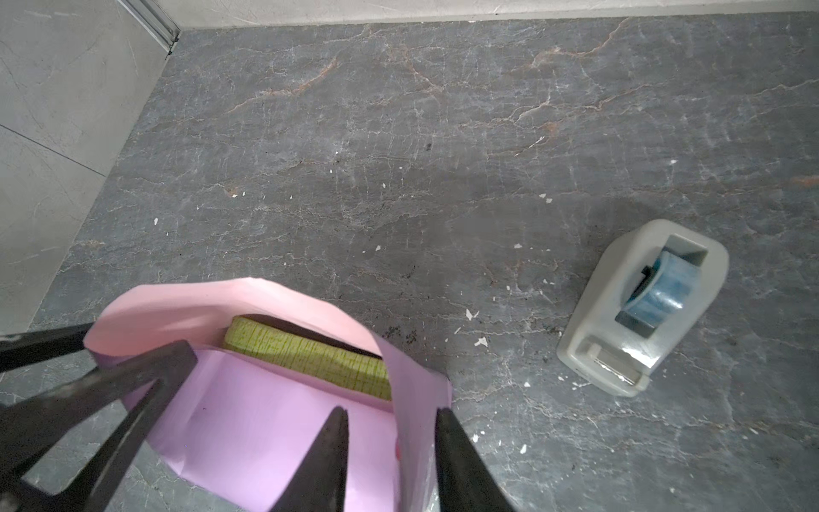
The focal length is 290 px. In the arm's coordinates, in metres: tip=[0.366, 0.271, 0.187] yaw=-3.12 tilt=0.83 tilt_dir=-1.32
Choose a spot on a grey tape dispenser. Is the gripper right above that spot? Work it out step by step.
Grey tape dispenser: pixel (642, 305)
Spot straight below the gripper: (389, 419)
Error right in the picture ≈ 0.143 m
Error up in the picture ≈ 0.048 m
Picture right, in the arm's axes = (cos(yaw), sin(yaw)) = (cos(-3.12), sin(-3.12)) = (-1.000, -0.022)
Picture up, in the arm's axes = (-sin(yaw), cos(yaw)) = (0.022, -1.000)
Move = error right · picture right + error up · picture up = 0.143 · (-1.000, -0.022) + 0.048 · (0.022, -1.000) = (-0.142, -0.051) m
New position = tip + move = (0.366, 0.271) + (-0.142, -0.051) = (0.224, 0.220) m
Length of the move = √((-0.142)² + (-0.051)²) = 0.151 m
Lined up (within 0.02 m)? 0.151 ≥ 0.02, so no
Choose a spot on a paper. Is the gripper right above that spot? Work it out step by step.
Paper: pixel (266, 421)
Spot straight below the gripper: (389, 419)
Error right in the picture ≈ -0.070 m
Error up in the picture ≈ -0.008 m
Picture right, in the arm's axes = (cos(yaw), sin(yaw)) = (cos(-3.12), sin(-3.12)) = (-1.000, -0.022)
Picture up, in the arm's axes = (-sin(yaw), cos(yaw)) = (0.022, -1.000)
Move = error right · picture right + error up · picture up = -0.070 · (-1.000, -0.022) + (-0.008) · (0.022, -1.000) = (0.070, 0.010) m
New position = tip + move = (0.366, 0.271) + (0.070, 0.010) = (0.436, 0.281) m
Length of the move = √(0.070² + 0.010²) = 0.071 m
Lined up (within 0.02 m)? 0.071 ≥ 0.02, so no
